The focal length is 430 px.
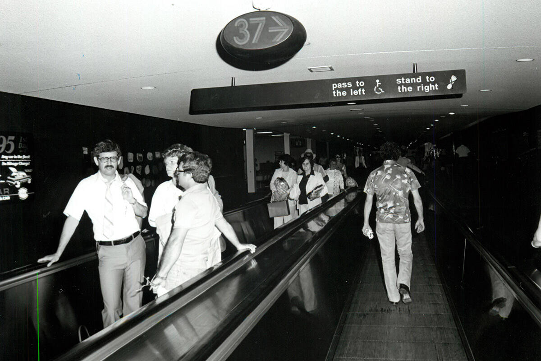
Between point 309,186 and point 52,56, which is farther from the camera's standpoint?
point 309,186

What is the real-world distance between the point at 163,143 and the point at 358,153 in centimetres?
2500

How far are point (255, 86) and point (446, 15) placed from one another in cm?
237

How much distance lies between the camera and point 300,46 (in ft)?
10.6

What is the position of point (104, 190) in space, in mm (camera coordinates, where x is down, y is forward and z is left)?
(82, 3646, 1401)

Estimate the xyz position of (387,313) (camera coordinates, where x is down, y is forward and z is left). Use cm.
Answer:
(142, 464, -125)

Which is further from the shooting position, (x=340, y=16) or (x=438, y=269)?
(x=438, y=269)

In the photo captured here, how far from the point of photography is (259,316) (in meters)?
2.10

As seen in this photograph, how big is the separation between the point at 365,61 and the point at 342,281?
7.74 ft

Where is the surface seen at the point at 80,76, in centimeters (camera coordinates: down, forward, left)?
(-114, 474, 208)

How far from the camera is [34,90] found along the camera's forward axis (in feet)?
18.2

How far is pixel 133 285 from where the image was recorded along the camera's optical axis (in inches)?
147

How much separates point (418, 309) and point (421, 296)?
1.58ft

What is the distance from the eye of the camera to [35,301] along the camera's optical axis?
3.50m

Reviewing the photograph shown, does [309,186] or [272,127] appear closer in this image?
[309,186]

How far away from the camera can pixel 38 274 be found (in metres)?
3.43

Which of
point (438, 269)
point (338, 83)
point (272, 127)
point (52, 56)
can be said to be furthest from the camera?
point (272, 127)

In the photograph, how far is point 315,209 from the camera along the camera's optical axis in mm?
5879

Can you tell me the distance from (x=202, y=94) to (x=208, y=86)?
0.70m

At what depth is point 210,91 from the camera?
5.11 metres

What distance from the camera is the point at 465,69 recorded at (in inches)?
202

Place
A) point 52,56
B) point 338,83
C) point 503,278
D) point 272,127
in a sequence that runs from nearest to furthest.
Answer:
point 503,278 < point 52,56 < point 338,83 < point 272,127

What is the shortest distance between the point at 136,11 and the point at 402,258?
12.2 feet
